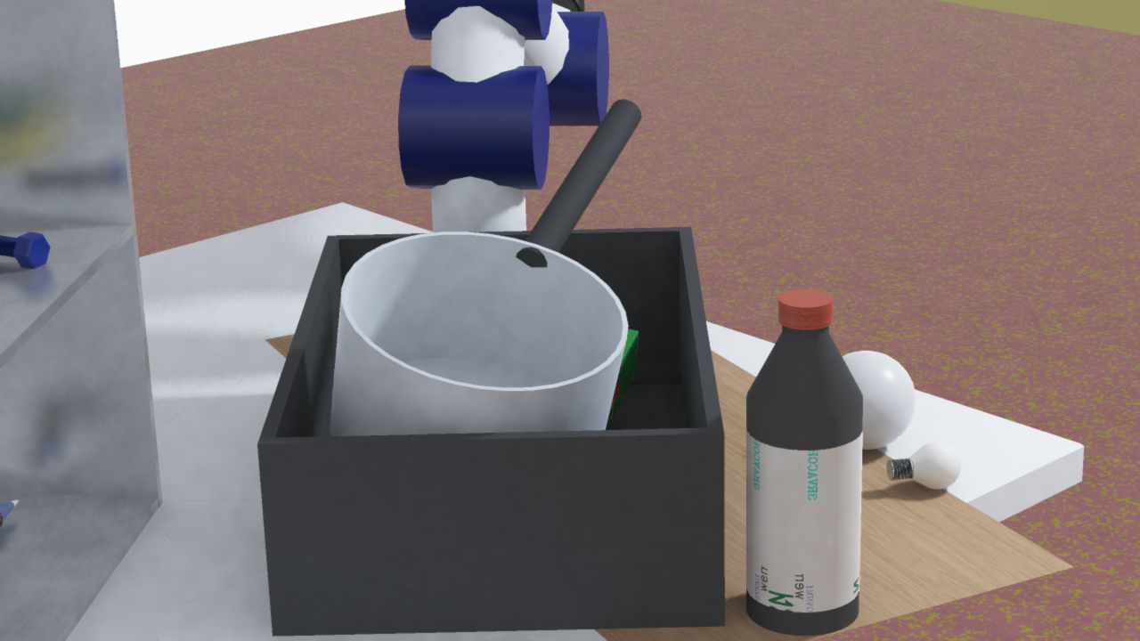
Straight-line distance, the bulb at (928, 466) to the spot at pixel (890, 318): 2.90 m.
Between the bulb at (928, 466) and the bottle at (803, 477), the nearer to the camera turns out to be the bottle.
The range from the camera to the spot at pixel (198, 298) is 1.86 m.
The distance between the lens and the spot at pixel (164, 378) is 1.69 m.
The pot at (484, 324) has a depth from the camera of 1.43 m.
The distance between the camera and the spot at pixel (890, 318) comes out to 4.32 m.
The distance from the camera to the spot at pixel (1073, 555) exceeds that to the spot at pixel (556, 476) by 2.08 m.
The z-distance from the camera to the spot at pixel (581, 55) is 1.75 m.
